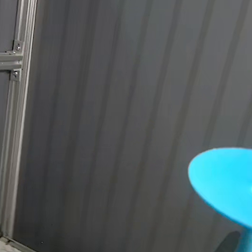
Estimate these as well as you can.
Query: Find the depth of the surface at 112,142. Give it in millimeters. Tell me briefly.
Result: 742 millimetres.
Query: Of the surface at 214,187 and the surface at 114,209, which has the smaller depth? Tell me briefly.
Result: That's the surface at 214,187.
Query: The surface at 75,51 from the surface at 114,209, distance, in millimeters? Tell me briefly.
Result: I'd say 357 millimetres.
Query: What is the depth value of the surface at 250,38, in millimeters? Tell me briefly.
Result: That's 631 millimetres.
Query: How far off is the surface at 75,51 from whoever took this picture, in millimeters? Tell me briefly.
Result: Approximately 725 millimetres.
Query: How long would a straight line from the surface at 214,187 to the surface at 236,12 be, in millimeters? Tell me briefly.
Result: ~523 millimetres
